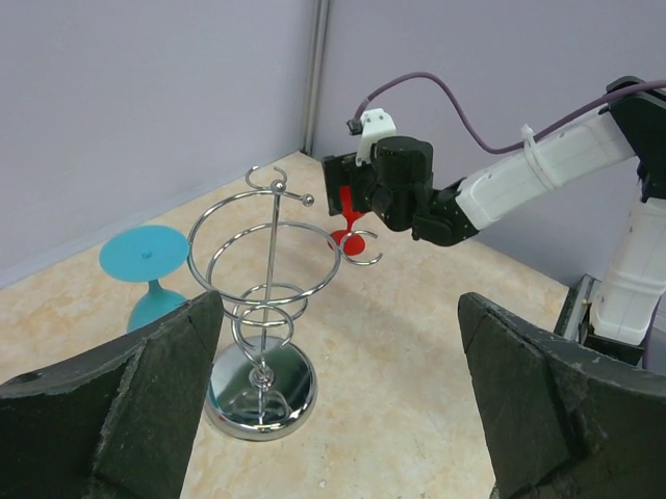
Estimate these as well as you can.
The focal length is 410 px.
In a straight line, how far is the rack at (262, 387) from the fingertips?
Around 41.0 cm
